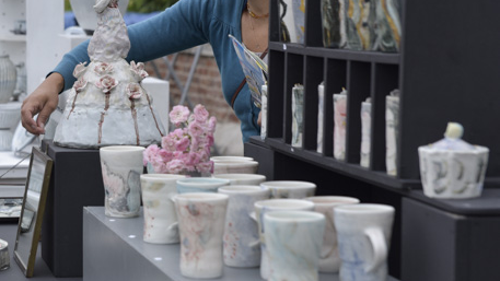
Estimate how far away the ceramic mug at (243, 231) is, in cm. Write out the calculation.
Endpoints: (241, 184), (241, 268)
Actual span ≈ 11.1 cm
Span in the image = 268 − 184 = 84 px
Focal length ≈ 1950 px
Distance = focal length × actual span / span in the image = 1950 × 11.1 / 84 = 257.7 cm
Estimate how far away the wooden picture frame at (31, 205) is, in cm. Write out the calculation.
Endpoints: (42, 151), (22, 270)
Actual span ≈ 20.0 cm
Span in the image = √((42 − 22)² + (270 − 151)²) = 121 px
Distance = focal length × actual span / span in the image = 1950 × 20.0 / 121 = 322.3 cm
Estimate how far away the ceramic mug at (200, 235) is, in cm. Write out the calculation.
Endpoints: (200, 192), (200, 279)
Actual span ≈ 11.2 cm
Span in the image = 279 − 192 = 87 px
Distance = focal length × actual span / span in the image = 1950 × 11.2 / 87 = 251.0 cm
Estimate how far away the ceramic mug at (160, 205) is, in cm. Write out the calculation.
Endpoints: (160, 174), (158, 244)
Actual span ≈ 9.9 cm
Span in the image = √((160 − 158)² + (244 − 174)²) = 70 px
Distance = focal length × actual span / span in the image = 1950 × 9.9 / 70 = 275.8 cm
